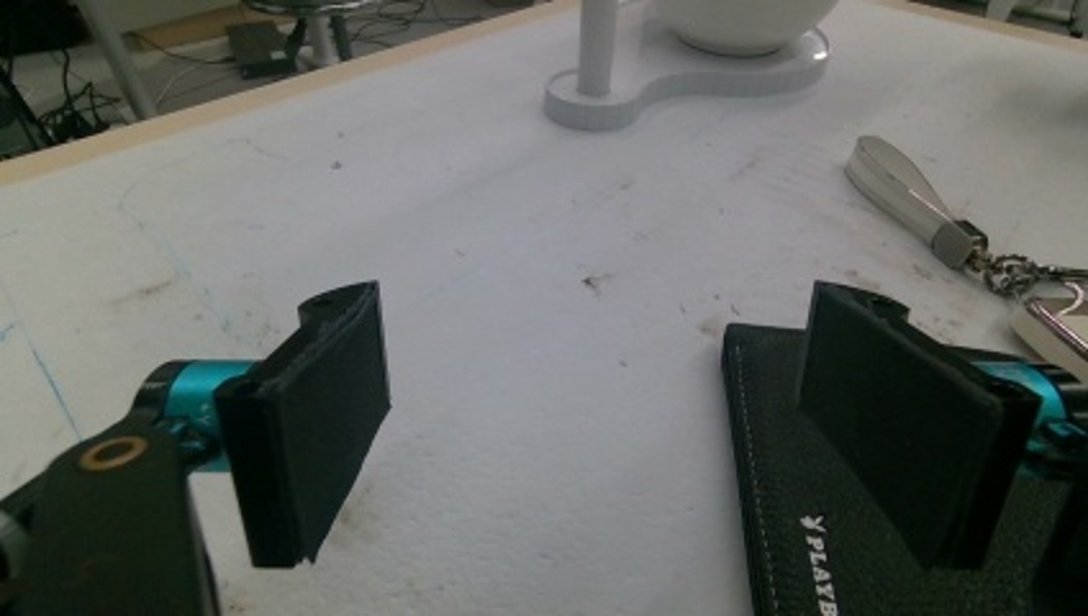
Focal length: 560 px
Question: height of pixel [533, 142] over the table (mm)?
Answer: 0 millimetres

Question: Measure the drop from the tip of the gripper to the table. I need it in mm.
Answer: 70 millimetres

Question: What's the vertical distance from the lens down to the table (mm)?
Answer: 154 millimetres

